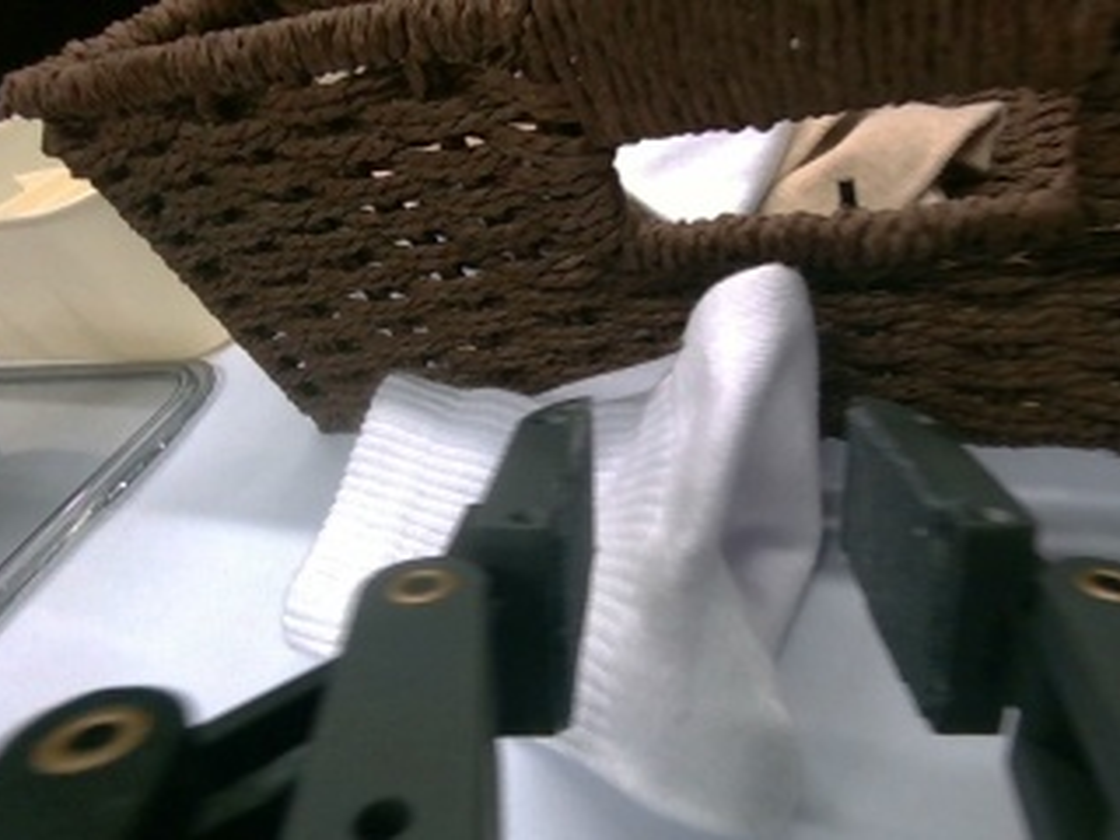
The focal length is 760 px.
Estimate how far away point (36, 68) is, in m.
0.177
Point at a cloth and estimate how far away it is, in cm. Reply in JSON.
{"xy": [887, 148], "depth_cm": 21.3}
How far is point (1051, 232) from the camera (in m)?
0.127
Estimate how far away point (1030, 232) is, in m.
0.128
